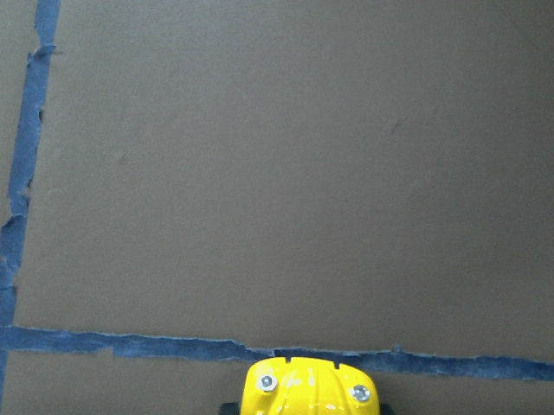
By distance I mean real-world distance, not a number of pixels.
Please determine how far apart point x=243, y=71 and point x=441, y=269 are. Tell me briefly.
About 0.129 meters, straight-line.
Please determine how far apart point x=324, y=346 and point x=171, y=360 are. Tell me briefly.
About 0.065 meters, straight-line.
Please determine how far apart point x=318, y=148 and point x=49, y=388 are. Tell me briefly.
About 0.154 meters, straight-line.
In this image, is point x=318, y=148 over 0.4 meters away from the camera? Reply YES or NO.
NO
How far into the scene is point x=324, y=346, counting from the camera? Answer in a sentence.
It's roughly 0.174 meters from the lens.
